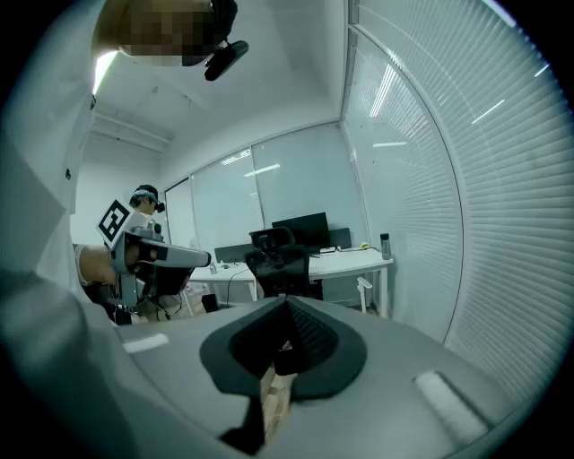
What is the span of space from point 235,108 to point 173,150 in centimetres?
167.8

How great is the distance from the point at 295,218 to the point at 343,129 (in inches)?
51.00

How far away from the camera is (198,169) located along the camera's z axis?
6.593 feet

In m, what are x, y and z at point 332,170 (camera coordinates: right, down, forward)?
(0.552, -0.723, 1.511)

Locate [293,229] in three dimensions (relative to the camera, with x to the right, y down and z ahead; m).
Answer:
(0.083, -0.010, 1.520)

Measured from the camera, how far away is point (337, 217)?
154.3 cm

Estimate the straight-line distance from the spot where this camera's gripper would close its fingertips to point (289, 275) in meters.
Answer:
0.985

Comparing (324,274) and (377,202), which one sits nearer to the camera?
(324,274)

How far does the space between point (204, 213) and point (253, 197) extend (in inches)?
37.90

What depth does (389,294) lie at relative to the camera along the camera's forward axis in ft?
3.413

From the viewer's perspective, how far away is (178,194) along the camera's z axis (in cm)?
221.7

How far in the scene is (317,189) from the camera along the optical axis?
1575mm

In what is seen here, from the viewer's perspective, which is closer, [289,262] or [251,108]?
[289,262]

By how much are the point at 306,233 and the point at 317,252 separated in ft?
0.845

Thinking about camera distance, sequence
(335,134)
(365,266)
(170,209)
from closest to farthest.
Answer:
(365,266), (335,134), (170,209)

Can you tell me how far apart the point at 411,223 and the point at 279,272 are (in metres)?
0.988

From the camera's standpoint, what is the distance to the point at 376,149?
0.874 metres

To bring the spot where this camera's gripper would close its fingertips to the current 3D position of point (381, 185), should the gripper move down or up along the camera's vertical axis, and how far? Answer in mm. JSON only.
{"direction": "up", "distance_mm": 433}

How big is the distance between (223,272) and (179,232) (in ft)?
5.351

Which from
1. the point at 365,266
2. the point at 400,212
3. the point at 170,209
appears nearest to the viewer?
the point at 400,212

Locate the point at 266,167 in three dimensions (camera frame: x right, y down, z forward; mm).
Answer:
(-260, -851, 1708)

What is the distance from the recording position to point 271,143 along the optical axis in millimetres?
1668

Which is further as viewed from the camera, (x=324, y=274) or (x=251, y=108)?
(x=251, y=108)

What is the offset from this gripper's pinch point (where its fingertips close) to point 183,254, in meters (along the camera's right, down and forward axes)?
(-0.138, -0.020, 0.057)

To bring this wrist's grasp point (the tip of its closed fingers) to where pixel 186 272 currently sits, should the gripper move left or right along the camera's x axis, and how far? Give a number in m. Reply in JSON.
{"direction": "left", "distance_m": 0.144}

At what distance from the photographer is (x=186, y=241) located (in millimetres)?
2215

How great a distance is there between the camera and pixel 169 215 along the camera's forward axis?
233.1cm
